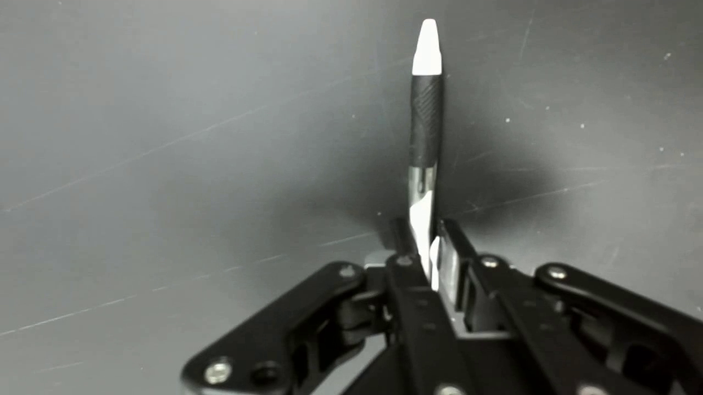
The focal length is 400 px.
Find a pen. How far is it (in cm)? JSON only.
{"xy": [425, 91], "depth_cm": 15.9}
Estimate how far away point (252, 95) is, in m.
0.17
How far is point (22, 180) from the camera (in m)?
0.19
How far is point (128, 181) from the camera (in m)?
0.18
